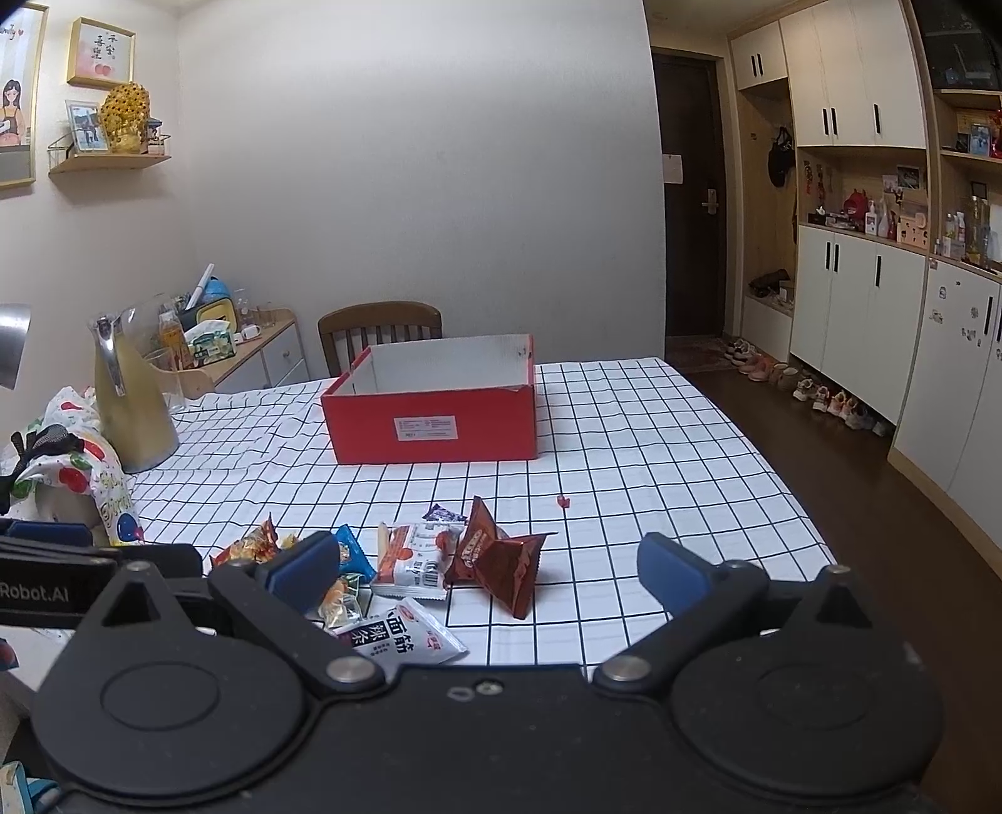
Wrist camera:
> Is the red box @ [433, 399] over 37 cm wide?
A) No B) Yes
A) No
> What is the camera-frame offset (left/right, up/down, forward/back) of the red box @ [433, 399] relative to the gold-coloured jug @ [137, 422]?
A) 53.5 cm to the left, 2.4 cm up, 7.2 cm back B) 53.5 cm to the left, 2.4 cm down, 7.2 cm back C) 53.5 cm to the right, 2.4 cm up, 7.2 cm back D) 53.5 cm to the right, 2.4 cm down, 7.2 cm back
C) 53.5 cm to the right, 2.4 cm up, 7.2 cm back
